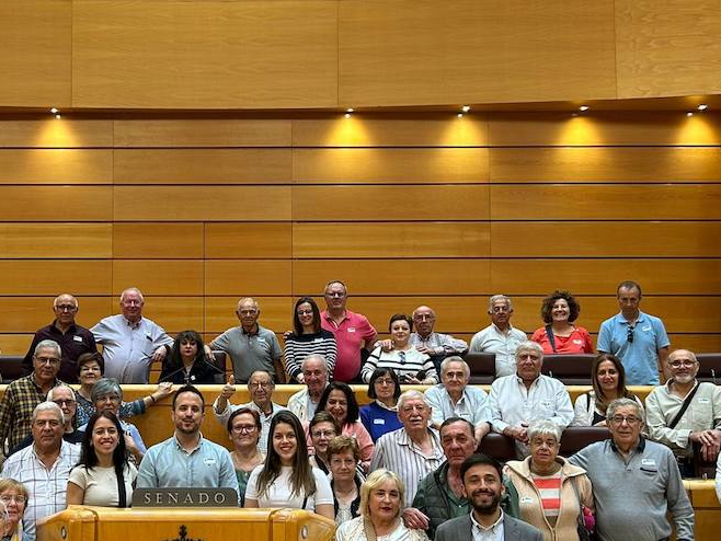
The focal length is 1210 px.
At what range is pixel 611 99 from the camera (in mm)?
10131

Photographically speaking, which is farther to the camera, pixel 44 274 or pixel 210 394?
pixel 44 274

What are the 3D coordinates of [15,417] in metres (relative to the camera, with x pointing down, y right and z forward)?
(0.74, -1.72, 5.91)

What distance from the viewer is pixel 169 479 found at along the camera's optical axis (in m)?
4.89

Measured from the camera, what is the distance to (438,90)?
10.1m

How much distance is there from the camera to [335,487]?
202 inches

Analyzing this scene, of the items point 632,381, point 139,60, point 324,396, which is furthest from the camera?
point 139,60

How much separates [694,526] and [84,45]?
641cm

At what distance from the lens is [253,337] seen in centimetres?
739

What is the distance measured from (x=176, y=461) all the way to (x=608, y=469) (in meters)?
1.91

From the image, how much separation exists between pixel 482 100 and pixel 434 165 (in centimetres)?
70

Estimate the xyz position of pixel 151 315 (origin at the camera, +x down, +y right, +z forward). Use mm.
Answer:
(384, -1760, 10091)

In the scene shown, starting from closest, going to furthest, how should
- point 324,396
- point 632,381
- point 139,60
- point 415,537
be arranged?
point 415,537 < point 324,396 < point 632,381 < point 139,60

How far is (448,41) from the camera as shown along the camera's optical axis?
33.4ft

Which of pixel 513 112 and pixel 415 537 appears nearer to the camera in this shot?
pixel 415 537

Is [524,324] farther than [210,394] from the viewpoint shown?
Yes

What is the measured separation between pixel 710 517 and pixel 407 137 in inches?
208

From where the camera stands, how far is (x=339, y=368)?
7.48 m

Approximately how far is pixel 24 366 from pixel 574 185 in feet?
17.2

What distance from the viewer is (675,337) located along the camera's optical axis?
1050 centimetres

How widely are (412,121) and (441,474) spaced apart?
18.7 feet

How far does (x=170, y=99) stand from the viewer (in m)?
9.99

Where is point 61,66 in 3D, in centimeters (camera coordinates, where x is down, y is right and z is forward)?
(-170, -247, 985)
